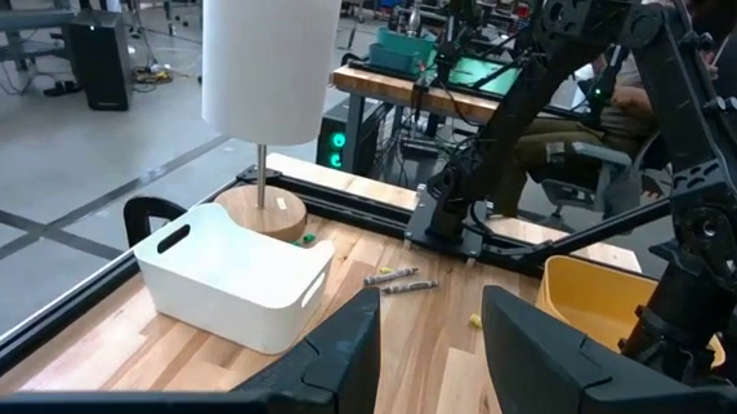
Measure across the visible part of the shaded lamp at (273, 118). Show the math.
Physical span ≈ 14.5 cm
Endpoints: (204, 117), (320, 120)
Span in the image = √((320 − 204)² + (120 − 117)²) = 116 px
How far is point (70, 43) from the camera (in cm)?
284.1
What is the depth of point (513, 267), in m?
0.68
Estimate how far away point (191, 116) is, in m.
3.25
